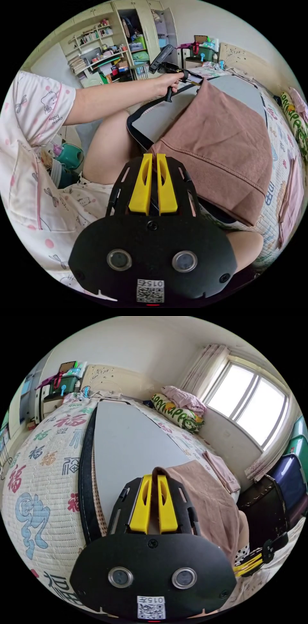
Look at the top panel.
Operator: distance the surface at (172, 206) and the surface at (137, 236)
Robot: approx 32 millimetres
Operator: distance the surface at (165, 193) and the surface at (169, 180)
Robot: approx 14 millimetres
Operator: distance the surface at (168, 181) and the surface at (180, 183)
Robot: approx 11 millimetres
Operator: Find the depth of the surface at (168, 181).
Robot: Around 80 millimetres.
